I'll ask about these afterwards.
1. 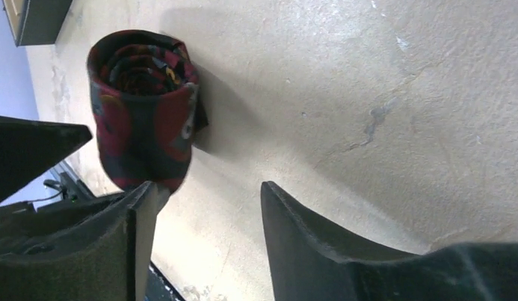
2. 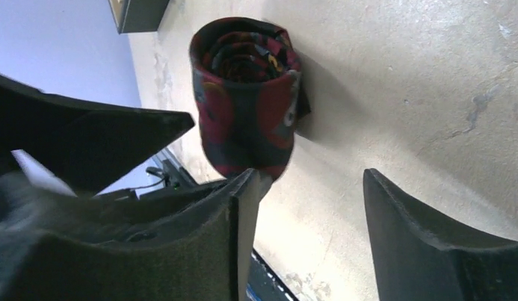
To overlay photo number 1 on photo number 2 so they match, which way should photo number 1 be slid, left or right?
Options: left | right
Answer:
right
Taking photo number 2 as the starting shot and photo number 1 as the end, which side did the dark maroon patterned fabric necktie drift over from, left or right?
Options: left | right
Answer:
right
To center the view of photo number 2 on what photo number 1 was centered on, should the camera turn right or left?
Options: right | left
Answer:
right
